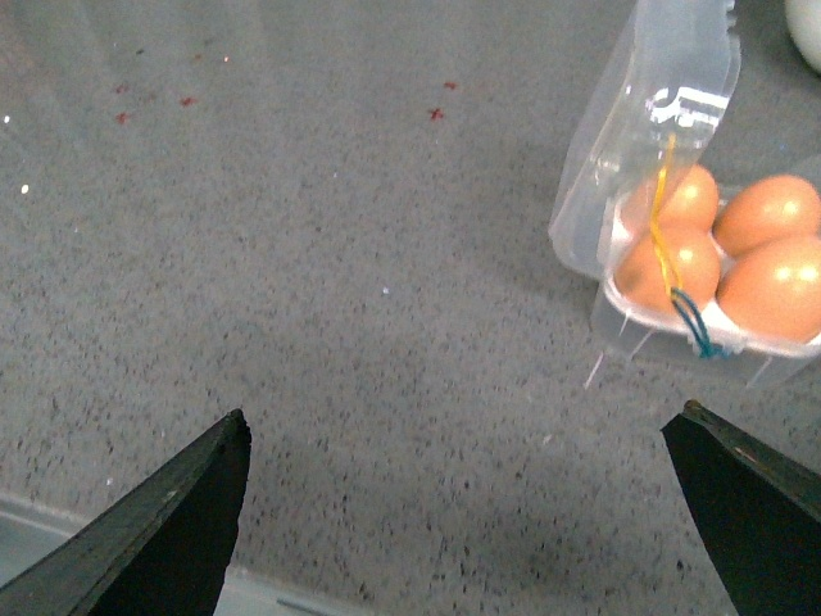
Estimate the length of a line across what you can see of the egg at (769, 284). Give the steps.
Physical size ≈ 4.0 cm
Edge pixels: (769, 244), (769, 335)
Size in the image = 335 - 244 = 91 px
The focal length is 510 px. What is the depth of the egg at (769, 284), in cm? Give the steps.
Distance from the camera = focal length * physical size / size in the image = 510 * 4.0 / 91 = 22.4 cm
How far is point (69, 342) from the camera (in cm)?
25.9
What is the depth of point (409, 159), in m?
0.35
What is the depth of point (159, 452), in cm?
22.0
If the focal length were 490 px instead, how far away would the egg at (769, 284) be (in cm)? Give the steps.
Distance from the camera = focal length * physical size / size in the image = 490 * 4.0 / 91 = 21.5 cm
